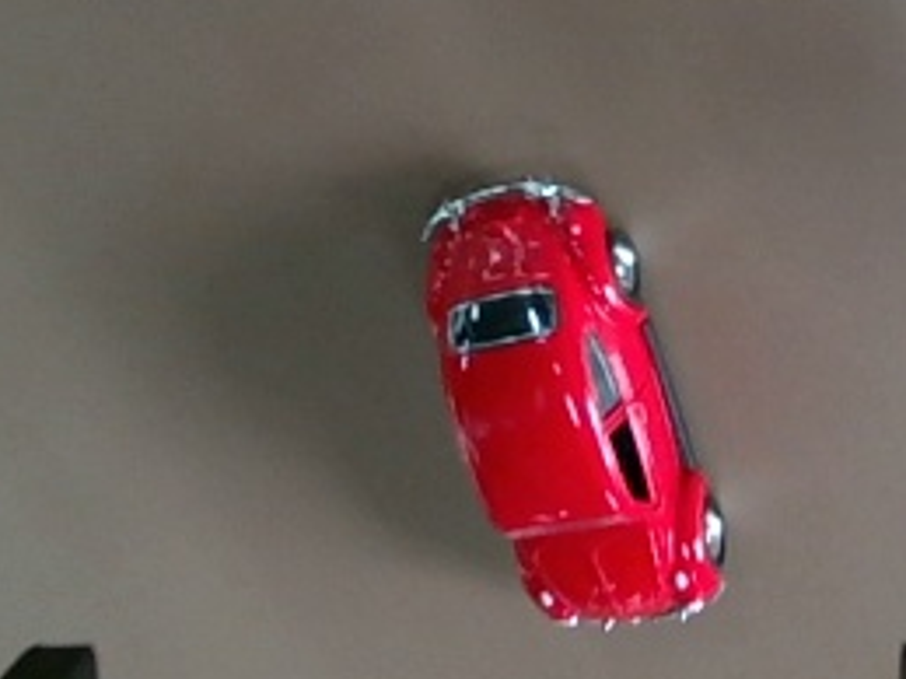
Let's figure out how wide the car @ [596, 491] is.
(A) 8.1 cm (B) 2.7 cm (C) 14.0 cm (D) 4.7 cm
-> D
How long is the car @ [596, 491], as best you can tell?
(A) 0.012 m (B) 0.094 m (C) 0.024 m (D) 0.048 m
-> B
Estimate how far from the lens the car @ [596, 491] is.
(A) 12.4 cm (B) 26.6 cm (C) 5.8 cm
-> B
